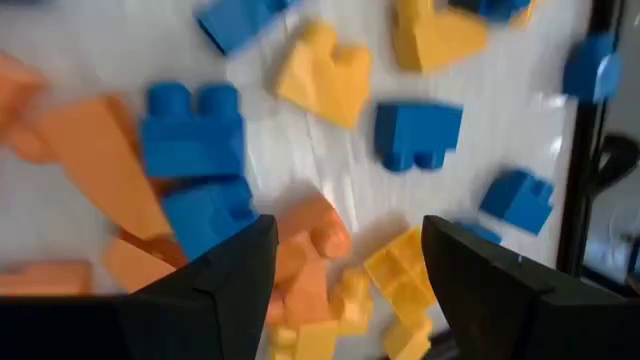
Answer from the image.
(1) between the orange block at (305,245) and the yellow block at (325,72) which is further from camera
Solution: orange block
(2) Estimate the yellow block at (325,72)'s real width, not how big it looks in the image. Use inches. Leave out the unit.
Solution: 2.6
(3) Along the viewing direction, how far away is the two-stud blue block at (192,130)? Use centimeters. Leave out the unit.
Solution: 21.1
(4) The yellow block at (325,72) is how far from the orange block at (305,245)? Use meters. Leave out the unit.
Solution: 0.132
